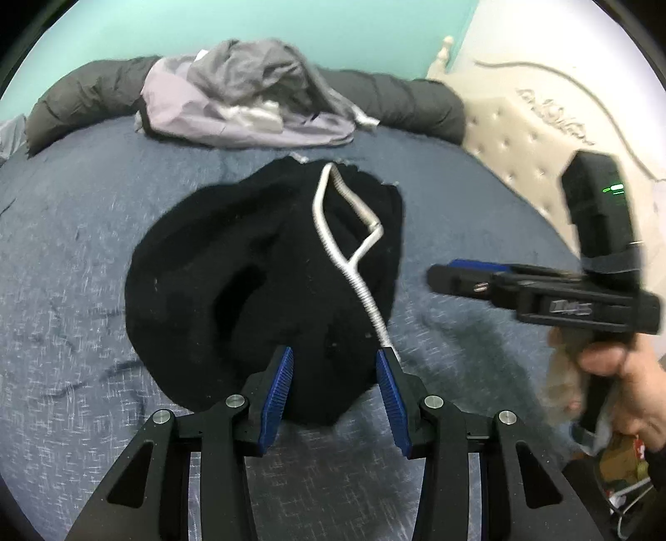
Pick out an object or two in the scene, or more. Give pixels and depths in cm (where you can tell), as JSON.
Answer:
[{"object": "dark rolled duvet", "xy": [83, 100]}, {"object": "black garment", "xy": [258, 283], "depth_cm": 14.4}, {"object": "blue bed cover", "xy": [83, 333]}]

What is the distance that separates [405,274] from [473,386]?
6.52 inches

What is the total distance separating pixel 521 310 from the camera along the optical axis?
0.313ft

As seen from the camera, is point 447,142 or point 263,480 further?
point 447,142

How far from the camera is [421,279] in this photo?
1.079 feet

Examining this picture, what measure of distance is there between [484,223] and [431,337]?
38.8 centimetres

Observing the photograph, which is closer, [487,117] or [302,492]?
[302,492]

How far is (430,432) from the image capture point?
6.3 cm

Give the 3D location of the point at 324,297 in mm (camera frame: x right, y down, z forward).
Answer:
(-6, 6, 137)

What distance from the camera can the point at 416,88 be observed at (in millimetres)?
738

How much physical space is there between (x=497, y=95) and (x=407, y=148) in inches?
20.98

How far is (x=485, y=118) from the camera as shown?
0.747m

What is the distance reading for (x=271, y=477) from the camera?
0.475 ft

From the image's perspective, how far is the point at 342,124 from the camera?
58.7 cm

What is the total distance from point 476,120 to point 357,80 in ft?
1.680

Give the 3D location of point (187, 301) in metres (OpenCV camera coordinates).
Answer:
(-0.080, 0.008, 0.123)

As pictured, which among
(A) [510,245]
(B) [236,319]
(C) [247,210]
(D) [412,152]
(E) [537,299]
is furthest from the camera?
(D) [412,152]

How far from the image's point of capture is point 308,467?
0.512ft
